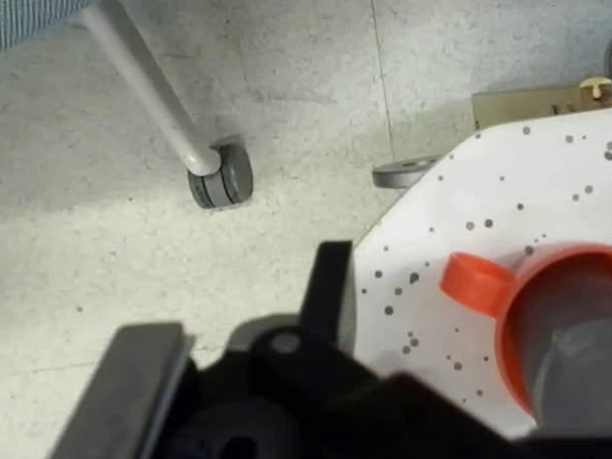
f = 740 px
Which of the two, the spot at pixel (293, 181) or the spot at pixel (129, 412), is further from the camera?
That would be the spot at pixel (293, 181).
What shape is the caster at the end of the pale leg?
Round, like a wheel
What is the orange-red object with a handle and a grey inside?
A mug
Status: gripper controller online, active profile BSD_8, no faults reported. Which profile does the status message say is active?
The active profile is BSD_8.
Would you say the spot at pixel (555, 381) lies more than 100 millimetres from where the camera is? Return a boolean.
true
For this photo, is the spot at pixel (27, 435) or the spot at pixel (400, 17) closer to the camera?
the spot at pixel (400, 17)
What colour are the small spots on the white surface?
The spots are dark grey.
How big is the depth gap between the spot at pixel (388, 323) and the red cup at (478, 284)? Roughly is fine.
The gap is 38 millimetres.
